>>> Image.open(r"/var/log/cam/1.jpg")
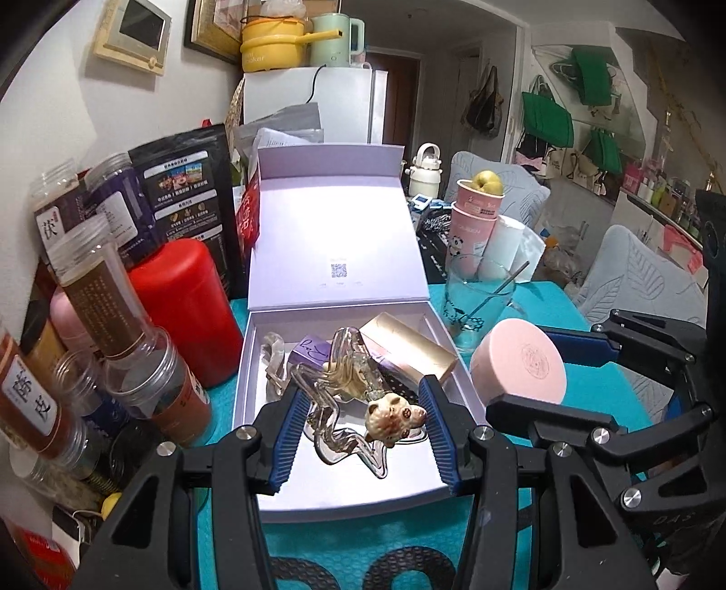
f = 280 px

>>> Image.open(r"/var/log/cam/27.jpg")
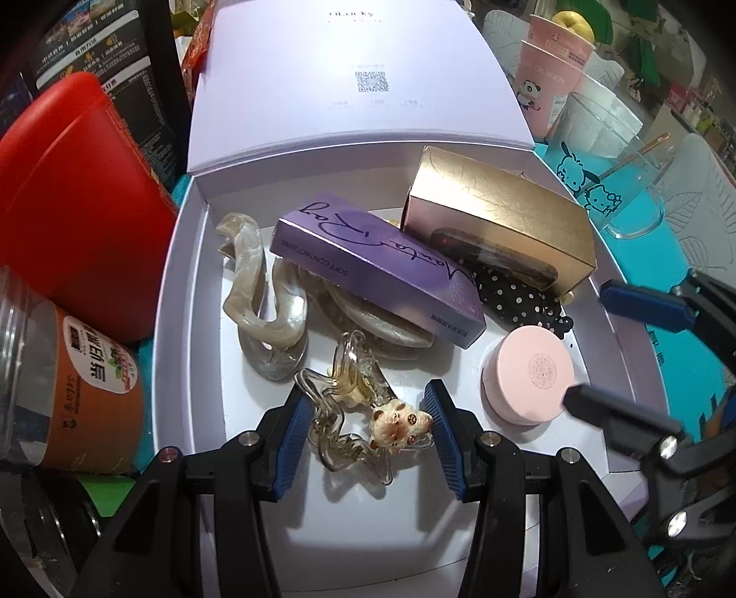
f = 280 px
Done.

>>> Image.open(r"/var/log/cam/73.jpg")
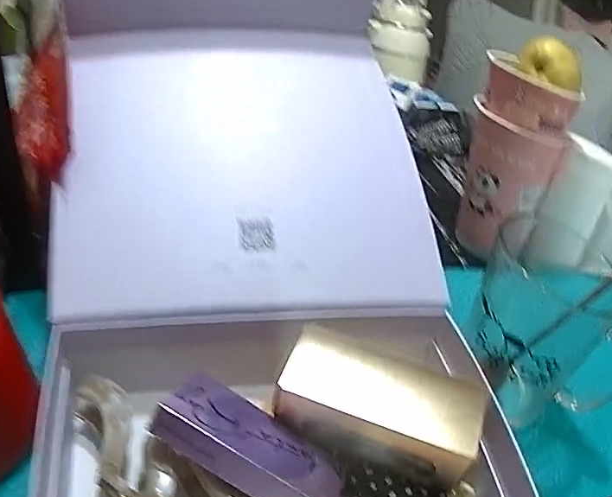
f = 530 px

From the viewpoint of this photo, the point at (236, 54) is 0.355 meters away.
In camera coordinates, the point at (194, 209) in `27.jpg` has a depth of 0.122 meters.
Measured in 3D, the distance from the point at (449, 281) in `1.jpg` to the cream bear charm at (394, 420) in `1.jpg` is 0.256 meters.
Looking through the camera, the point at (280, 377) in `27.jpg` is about 0.131 meters away.
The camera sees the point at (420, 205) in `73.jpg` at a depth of 0.330 meters.
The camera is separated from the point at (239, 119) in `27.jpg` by 0.120 meters.
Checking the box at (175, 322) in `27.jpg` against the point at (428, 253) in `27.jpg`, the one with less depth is the box at (175, 322) in `27.jpg`.
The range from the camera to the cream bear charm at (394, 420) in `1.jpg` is 0.088 meters.
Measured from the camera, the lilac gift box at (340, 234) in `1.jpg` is 0.360 meters away.
